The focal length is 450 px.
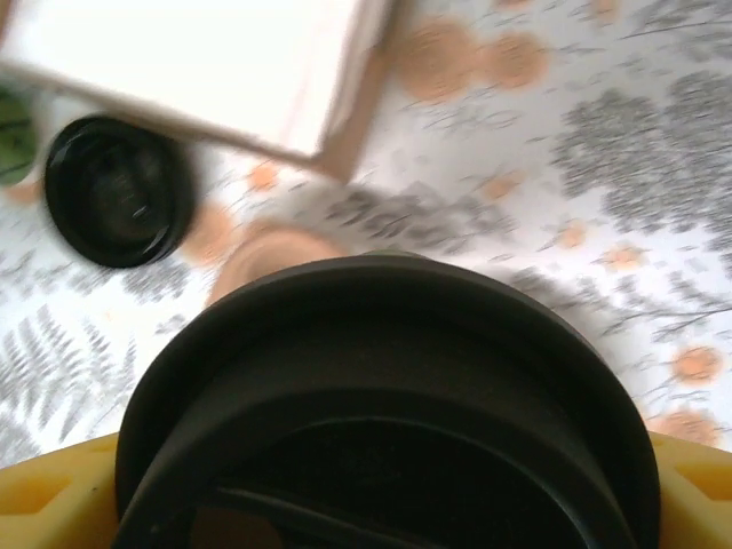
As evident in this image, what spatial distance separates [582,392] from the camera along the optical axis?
0.06 meters

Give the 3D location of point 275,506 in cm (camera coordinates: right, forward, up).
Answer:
(-1.1, 5.2, -2.7)

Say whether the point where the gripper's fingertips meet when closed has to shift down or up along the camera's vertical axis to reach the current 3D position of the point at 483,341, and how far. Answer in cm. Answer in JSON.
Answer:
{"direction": "up", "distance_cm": 2.6}

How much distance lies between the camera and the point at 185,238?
28.6cm

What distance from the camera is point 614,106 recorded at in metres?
0.23

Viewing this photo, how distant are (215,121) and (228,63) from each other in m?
0.03

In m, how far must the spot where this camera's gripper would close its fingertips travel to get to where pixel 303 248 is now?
0.15

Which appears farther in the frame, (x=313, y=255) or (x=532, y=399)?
(x=313, y=255)

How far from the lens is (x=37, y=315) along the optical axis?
12.47 inches

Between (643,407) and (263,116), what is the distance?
0.824 ft

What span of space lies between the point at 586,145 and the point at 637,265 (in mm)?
69

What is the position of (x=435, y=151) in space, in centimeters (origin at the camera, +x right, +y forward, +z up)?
(3.7, 25.1, 6.9)

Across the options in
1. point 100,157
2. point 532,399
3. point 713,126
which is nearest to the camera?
point 532,399

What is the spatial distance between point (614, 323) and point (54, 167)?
1.091 feet

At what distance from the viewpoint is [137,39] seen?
23.3 cm

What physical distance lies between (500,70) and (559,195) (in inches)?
2.95

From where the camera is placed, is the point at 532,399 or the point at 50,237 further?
the point at 50,237

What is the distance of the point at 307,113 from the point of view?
211 millimetres

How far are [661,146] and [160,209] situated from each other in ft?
0.92

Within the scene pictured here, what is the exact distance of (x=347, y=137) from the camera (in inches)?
8.93

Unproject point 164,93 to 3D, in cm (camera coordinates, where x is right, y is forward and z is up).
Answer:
(-10.7, 23.1, 9.4)

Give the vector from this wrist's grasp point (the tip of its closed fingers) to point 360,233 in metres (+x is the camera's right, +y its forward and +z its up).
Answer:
(-0.006, 0.171, 0.059)

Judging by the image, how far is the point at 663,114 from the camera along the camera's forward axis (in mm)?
227

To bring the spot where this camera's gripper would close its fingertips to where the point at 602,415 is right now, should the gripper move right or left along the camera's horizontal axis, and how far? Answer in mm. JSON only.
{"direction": "right", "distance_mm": 33}

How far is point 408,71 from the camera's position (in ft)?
0.82

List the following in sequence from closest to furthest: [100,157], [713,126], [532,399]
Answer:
[532,399], [713,126], [100,157]

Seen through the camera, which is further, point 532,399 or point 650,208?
point 650,208
